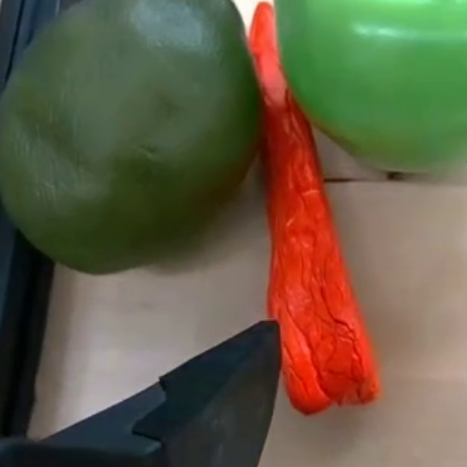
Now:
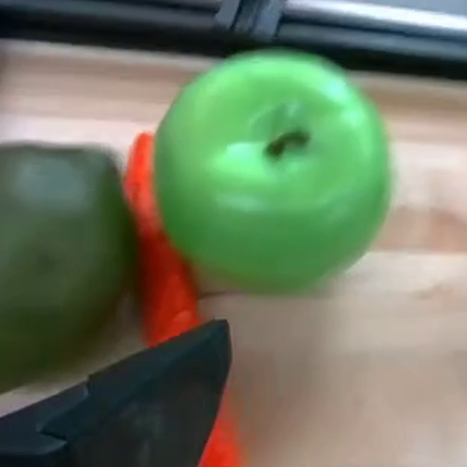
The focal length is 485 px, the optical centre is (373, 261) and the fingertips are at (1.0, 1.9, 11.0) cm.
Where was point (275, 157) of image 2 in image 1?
out of view
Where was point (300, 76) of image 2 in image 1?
out of view
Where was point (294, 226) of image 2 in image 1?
[446, 60]
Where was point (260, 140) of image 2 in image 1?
out of view
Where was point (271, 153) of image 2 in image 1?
out of view
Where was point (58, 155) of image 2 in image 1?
out of view
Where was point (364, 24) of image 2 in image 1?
out of view
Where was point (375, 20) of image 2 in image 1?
out of view
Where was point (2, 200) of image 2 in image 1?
[120, 36]
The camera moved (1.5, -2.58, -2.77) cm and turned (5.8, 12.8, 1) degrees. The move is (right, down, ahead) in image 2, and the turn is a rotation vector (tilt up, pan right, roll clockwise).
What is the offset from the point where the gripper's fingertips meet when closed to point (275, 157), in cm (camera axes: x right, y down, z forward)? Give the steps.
In image 1: out of view, so can't triangulate
Depth ≈ 15.1 cm
Right of the camera = (x − centre x) × depth ÷ focal length = (275 − 373) × 15.1 ÷ 485 = -3.1 cm
Down from the camera = (y − centre y) × depth ÷ focal length = (157 − 261) × 15.1 ÷ 485 = -3.2 cm
Offset = (right, down, depth) − fingertips = (-3.1, -3.2, 15.1) − (1.0, 1.9, 11.0) = (-4.1, -5.1, 4.1) cm
If I closed now, would that point be between the fingertips? no
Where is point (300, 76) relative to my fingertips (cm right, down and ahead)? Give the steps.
In image 1: out of view, so can't triangulate
Depth ≈ 15.8 cm
Right of the camera = (x − centre x) × depth ÷ focal length = (300 − 373) × 15.8 ÷ 485 = -2.4 cm
Down from the camera = (y − centre y) × depth ÷ focal length = (76 − 261) × 15.8 ÷ 485 = -6.0 cm
Offset = (right, down, depth) − fingertips = (-2.4, -6.0, 15.8) − (1.0, 1.9, 11.0) = (-3.4, -7.9, 4.8) cm
If I closed now, would that point be between the fingertips? no
